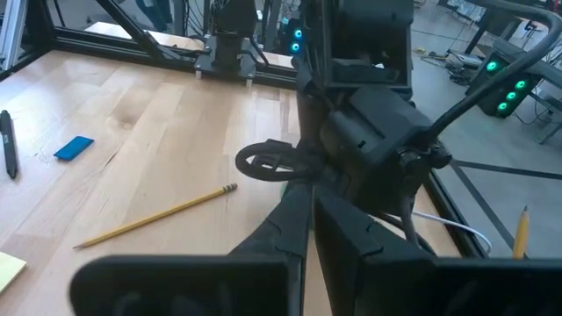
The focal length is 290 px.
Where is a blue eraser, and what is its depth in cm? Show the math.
Position in the image: (79, 144)
Endpoints: (61, 158), (87, 138)
Apparent span = sqrt((87 - 61)^2 + (158 - 138)^2) = 33 px
True span ≈ 4.4 cm
Depth = focal length * true span / apparent span = 290 * 4.4 / 33 = 38.7 cm
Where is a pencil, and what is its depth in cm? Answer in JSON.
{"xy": [226, 189], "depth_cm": 37.7}
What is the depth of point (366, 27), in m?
0.199
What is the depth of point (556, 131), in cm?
242.7
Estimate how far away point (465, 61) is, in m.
3.346
